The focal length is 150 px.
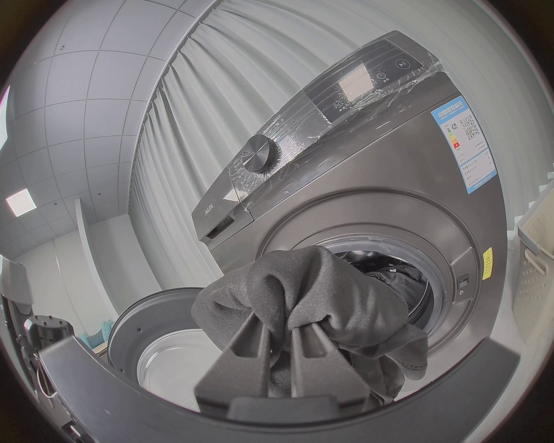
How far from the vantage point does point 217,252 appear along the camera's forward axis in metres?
0.378

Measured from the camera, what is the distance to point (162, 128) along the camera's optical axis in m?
1.281

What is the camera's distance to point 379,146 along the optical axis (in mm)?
148

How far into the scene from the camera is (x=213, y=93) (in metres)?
0.859

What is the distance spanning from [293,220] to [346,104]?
18.5cm

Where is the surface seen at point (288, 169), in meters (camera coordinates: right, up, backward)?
(0.017, 0.075, -0.211)

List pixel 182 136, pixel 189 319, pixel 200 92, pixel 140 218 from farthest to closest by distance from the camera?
pixel 140 218 → pixel 182 136 → pixel 200 92 → pixel 189 319

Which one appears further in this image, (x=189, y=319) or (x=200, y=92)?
(x=200, y=92)

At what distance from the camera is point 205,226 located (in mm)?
355

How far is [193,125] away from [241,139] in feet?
1.866

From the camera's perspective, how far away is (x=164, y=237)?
71.48 inches

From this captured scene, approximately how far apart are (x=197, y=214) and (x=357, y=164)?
1.253 feet

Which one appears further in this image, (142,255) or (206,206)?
(142,255)

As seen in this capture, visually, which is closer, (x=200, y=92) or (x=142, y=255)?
(x=200, y=92)

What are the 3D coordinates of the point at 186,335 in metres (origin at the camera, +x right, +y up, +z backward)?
(-0.184, -0.233, -0.230)

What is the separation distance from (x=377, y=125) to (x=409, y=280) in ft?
1.419

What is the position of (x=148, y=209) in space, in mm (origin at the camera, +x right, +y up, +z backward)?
(-2125, 186, -2003)

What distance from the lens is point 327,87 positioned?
153 mm

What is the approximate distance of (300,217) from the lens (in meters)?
0.240

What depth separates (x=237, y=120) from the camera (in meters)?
0.843

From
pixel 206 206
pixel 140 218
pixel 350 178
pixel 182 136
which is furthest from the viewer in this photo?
pixel 140 218

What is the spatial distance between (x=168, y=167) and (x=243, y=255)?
158.7 cm

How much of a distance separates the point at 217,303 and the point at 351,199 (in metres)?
0.194
